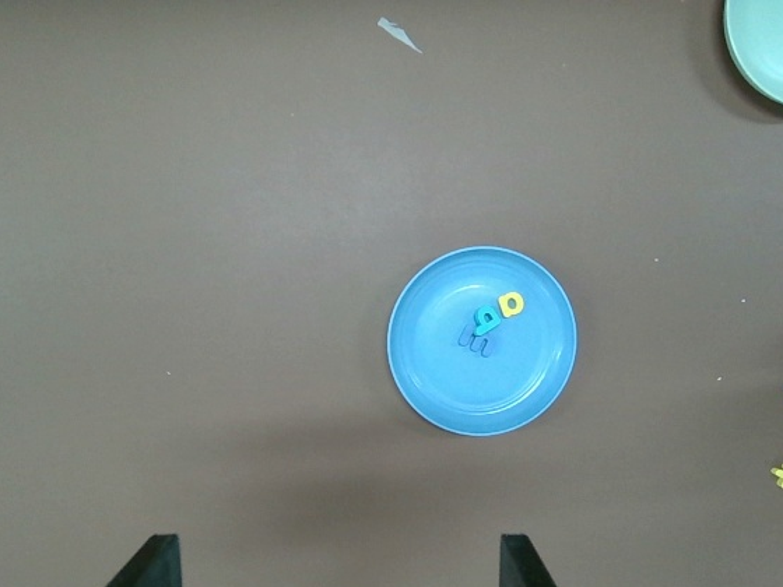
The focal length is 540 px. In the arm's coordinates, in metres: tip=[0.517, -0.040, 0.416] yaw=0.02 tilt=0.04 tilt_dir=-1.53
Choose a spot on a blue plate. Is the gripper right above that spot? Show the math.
Blue plate: pixel (481, 385)
Going straight down, the gripper lands at: (366, 350)
Gap right in the image ~ 0.122 m
Gap up in the image ~ -0.038 m
Image right, in the arm's axes = (cos(yaw), sin(yaw)) = (cos(0.02), sin(0.02)) = (1.000, 0.020)
Image up, in the arm's axes = (-sin(yaw), cos(yaw)) = (-0.020, 1.000)
Move = gap right * image right + gap up * image up = 0.122 * (1.000, 0.020) + (-0.038) * (-0.020, 1.000) = (0.123, -0.036) m
Goal = tip + move = (0.517, -0.040) + (0.123, -0.036) = (0.640, -0.076) m
Length of the move = sqrt(0.123**2 + (-0.036)**2) = 0.128 m
Lined up (within 0.02 m)? 0.128 >= 0.02, so no
